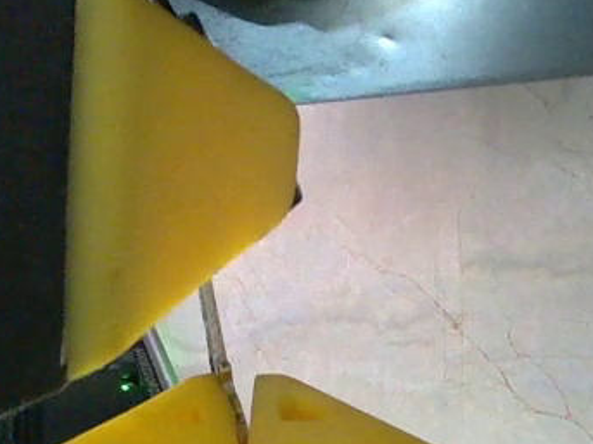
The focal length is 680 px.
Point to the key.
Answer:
[218, 348]

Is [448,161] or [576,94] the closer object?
[576,94]

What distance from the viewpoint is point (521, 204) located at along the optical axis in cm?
18.6

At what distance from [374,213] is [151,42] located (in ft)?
0.60

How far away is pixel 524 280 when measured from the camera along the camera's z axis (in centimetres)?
18.4

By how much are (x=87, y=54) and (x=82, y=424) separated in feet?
1.17

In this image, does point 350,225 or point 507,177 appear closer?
point 507,177

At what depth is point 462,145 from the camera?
204mm

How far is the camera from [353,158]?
25.0cm

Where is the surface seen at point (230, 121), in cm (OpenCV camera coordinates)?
(-0.7, -1.1, 7.2)

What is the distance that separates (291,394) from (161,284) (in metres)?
0.03

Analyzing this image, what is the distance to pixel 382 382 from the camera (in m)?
0.23

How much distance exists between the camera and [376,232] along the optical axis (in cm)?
23.7

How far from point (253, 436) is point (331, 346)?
0.18 metres

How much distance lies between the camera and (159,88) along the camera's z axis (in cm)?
6.0

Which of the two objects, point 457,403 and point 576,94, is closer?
point 576,94

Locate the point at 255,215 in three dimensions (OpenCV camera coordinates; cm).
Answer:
(-0.5, -0.1, 8.0)

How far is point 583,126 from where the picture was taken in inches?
6.72
